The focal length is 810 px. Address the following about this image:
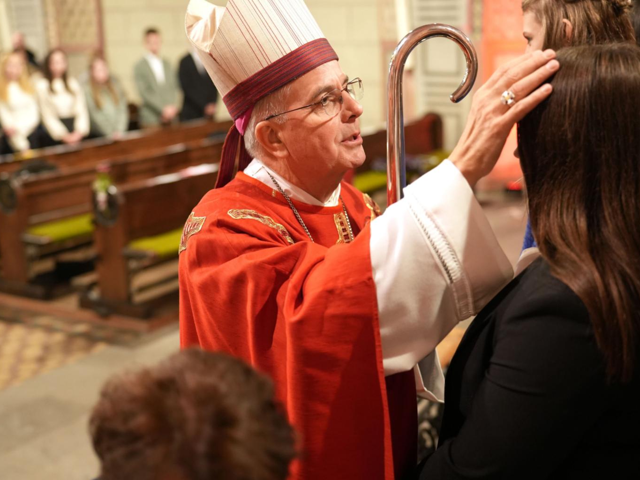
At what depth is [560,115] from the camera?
1.10 metres

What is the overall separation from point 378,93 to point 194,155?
375 cm

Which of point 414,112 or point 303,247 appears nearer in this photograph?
point 303,247

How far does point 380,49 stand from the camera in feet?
30.8

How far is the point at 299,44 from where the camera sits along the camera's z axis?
174 centimetres

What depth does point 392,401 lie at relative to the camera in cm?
149

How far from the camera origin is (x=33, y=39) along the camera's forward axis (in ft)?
41.3

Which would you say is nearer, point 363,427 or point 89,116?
point 363,427

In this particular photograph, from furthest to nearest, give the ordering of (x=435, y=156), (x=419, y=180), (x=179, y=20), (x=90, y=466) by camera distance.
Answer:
1. (x=179, y=20)
2. (x=435, y=156)
3. (x=90, y=466)
4. (x=419, y=180)

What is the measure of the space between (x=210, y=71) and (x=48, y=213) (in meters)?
4.61

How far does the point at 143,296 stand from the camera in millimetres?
5825

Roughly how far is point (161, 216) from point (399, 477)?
433cm

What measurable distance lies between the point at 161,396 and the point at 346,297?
51 cm

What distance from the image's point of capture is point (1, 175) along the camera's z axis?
19.1 feet

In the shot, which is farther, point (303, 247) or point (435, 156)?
point (435, 156)

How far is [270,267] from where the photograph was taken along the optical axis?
4.63ft

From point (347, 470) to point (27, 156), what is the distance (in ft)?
20.1

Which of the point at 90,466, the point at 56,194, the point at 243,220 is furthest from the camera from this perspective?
the point at 56,194

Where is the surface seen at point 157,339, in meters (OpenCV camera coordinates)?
(-1.00, 0.61, 5.02)

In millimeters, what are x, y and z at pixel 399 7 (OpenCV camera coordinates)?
(849, -2492, 8644)

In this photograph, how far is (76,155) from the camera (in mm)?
6965

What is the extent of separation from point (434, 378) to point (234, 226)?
50 cm

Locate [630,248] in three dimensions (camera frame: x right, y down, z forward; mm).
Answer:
(415, 11, 1069)
